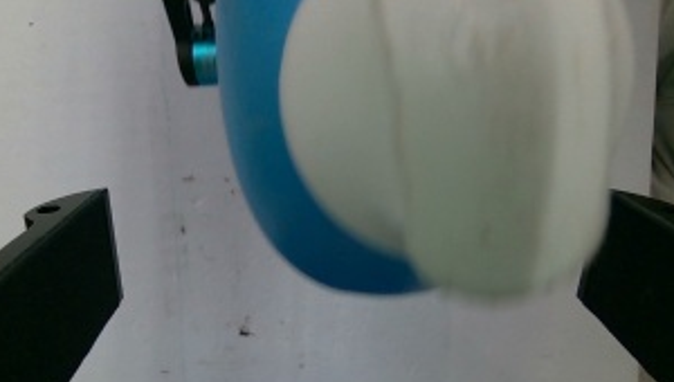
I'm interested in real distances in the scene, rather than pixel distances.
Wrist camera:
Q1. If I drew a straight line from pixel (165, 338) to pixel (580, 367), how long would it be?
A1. ~27.1 cm.

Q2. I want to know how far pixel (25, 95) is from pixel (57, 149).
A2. ~3.7 cm.

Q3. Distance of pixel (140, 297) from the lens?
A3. ~29.9 cm.

